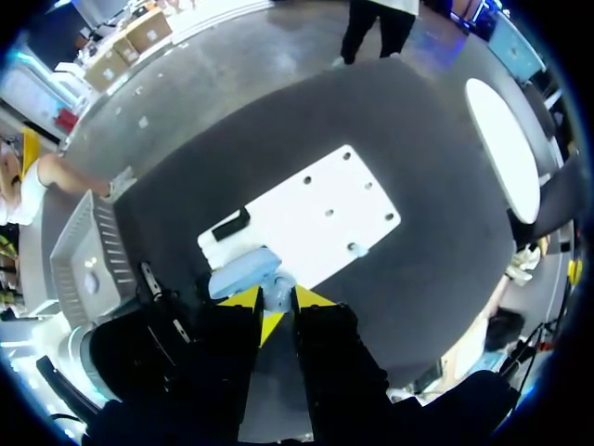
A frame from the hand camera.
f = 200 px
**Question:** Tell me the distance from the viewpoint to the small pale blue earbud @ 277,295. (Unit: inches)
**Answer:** 4.9 in

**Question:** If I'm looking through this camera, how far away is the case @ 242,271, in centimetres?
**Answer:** 10.3 cm

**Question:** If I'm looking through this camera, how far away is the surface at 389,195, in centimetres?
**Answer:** 29.5 cm

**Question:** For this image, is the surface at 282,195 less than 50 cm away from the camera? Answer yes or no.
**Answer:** yes

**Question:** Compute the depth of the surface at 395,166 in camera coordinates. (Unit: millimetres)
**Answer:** 302 mm

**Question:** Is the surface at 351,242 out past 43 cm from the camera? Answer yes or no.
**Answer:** no

